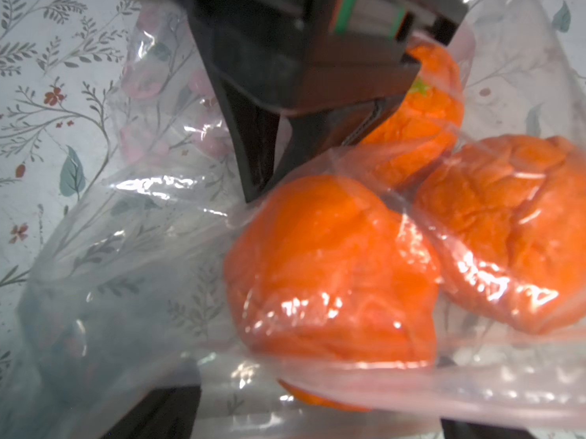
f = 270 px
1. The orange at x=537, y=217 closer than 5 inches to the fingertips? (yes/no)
Yes.
